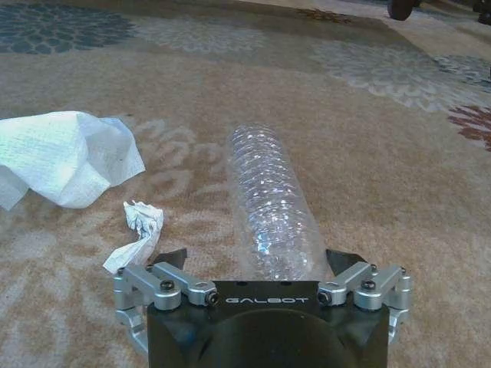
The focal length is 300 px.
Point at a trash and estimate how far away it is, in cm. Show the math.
Position in the image: (65, 155)
Edge pixels: (70, 111), (72, 207)
Span in pixels = √((72 − 70)² + (207 − 111)²) = 96 px
Actual span ≈ 8.7 cm
Depth = focal length × actual span / span in pixels = 300 × 8.7 / 96 = 27.2 cm
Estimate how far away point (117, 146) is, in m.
0.287
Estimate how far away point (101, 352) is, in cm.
18.4
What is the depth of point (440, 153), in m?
0.418
